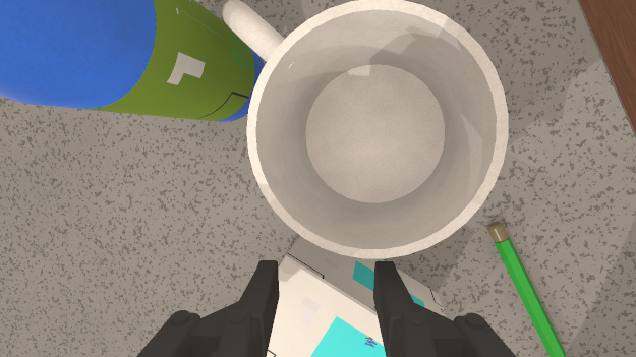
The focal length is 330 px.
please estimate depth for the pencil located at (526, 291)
15.9 cm.
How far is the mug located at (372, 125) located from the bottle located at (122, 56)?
11.3 cm.
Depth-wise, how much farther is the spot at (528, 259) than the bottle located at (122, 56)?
8.1 cm.
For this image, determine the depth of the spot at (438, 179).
14.3 cm.
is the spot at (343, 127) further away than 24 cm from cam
Nope.
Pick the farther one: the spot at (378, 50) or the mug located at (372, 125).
The mug located at (372, 125).
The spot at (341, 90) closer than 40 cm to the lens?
Yep.
